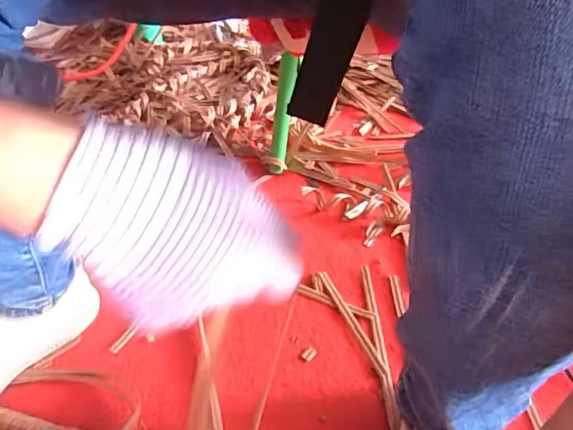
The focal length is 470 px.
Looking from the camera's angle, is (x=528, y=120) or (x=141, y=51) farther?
(x=141, y=51)

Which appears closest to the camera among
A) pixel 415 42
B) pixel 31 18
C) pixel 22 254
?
pixel 415 42

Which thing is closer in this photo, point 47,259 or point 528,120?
point 528,120

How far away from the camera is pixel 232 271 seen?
23.3cm

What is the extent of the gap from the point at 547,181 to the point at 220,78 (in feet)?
3.03

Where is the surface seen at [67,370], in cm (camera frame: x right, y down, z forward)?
(-24.7, 17.6, 53.0)

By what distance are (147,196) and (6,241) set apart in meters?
0.28

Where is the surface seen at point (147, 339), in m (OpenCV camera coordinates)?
(-0.167, 0.149, 0.564)

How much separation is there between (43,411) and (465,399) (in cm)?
42.9

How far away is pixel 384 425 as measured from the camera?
485mm

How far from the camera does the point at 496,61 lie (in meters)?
0.14

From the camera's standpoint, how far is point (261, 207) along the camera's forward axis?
24.8cm

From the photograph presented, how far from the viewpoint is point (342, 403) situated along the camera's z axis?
0.51m

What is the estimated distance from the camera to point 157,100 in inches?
34.82

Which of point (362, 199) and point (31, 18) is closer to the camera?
point (31, 18)

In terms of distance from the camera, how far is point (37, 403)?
49.9 centimetres

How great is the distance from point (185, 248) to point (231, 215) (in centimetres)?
2.9

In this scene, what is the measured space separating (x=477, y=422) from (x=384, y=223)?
40.6cm

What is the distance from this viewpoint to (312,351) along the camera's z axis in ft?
1.81

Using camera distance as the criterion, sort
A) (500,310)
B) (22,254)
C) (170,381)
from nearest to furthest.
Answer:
(500,310) → (22,254) → (170,381)

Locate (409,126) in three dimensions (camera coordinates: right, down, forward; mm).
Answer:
(244, -174, 927)

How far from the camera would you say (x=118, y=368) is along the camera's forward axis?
0.54m

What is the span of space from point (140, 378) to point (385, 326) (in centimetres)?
29.3
